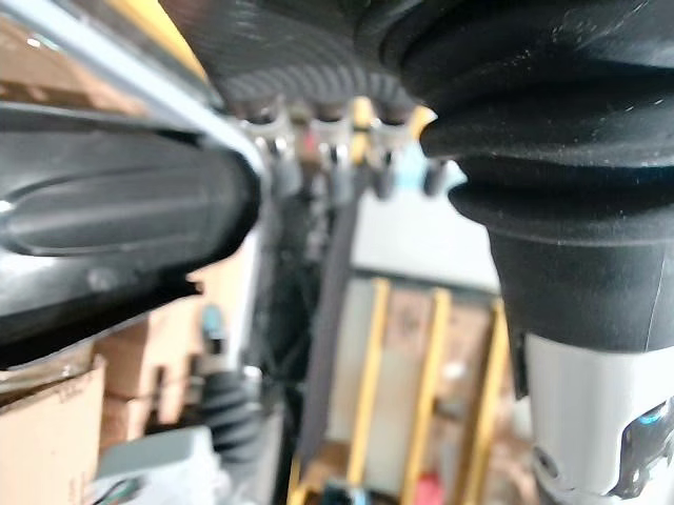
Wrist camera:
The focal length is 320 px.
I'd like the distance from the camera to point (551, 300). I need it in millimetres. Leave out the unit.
73
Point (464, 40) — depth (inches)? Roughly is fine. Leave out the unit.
2
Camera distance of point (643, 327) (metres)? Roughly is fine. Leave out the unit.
0.07
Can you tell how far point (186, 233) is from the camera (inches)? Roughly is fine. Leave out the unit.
12
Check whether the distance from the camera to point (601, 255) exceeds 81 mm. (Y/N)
N
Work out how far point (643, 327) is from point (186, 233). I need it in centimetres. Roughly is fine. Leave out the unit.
32
